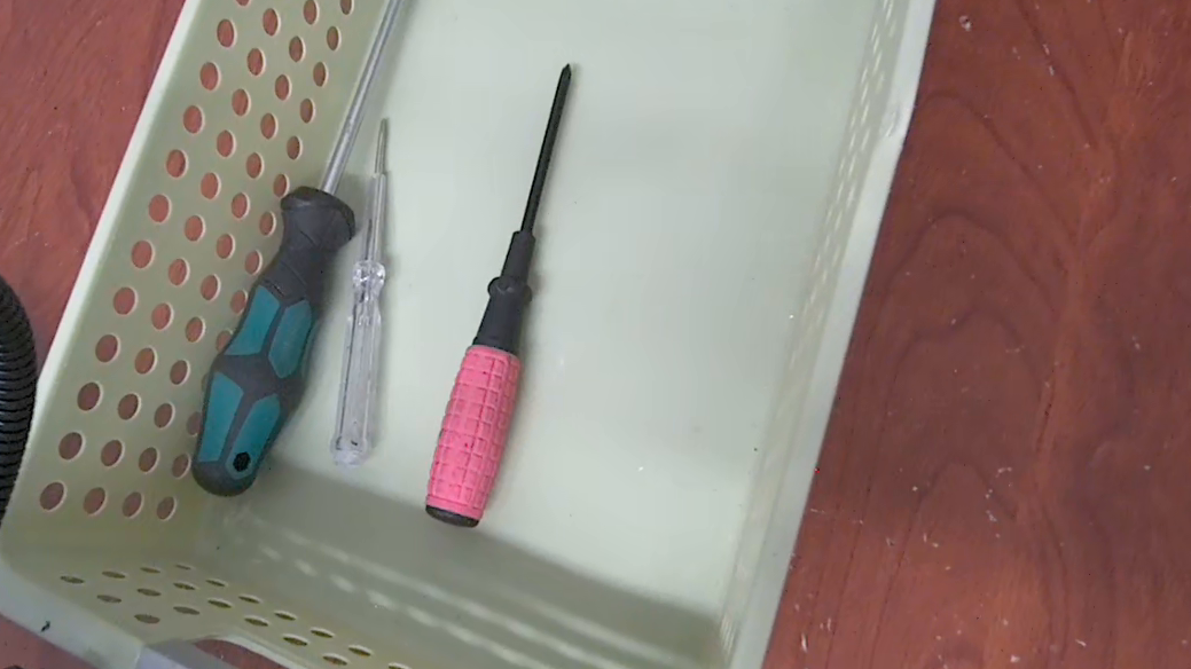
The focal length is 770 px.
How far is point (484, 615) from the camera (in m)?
0.256
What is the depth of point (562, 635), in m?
0.248
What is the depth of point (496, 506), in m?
0.263
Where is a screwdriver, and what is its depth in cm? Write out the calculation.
Location: (483, 401)
Edge pixels: (451, 524), (566, 66)
Span in the image = √((566 - 451)² + (524 - 66)²) = 472 px
True span ≈ 16.1 cm
Depth = focal length × true span / span in the image = 770 × 16.1 / 472 = 26.3 cm
